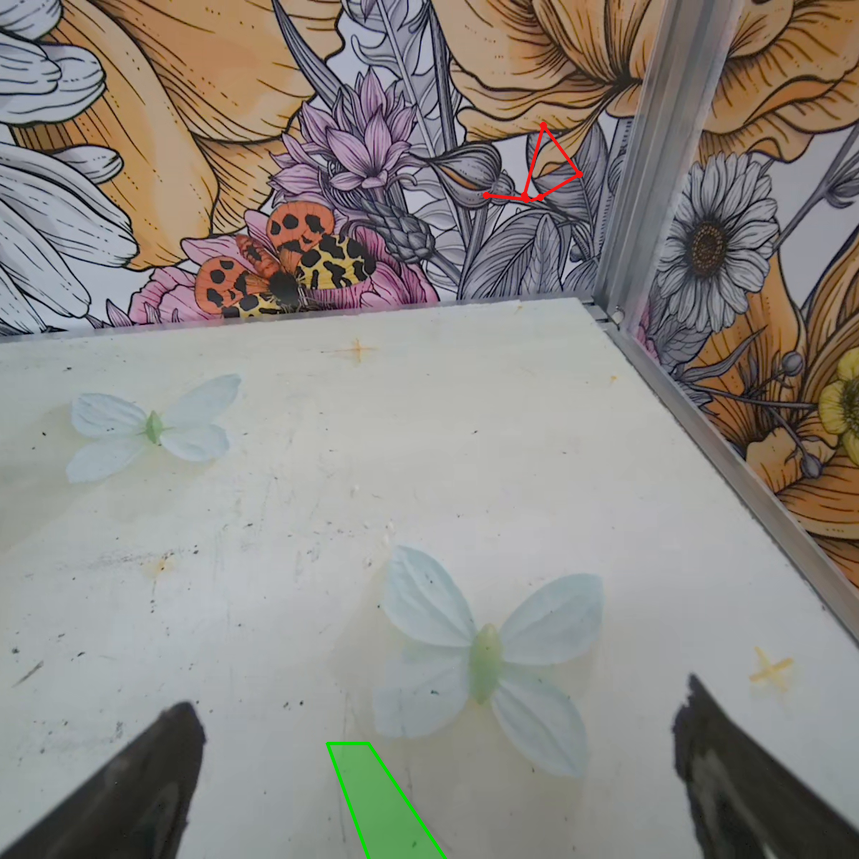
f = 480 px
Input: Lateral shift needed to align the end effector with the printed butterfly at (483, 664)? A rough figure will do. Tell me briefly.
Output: Estimate: 0.02 meters right.
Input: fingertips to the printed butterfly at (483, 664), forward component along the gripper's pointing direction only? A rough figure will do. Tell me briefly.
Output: 0.08 meters more.
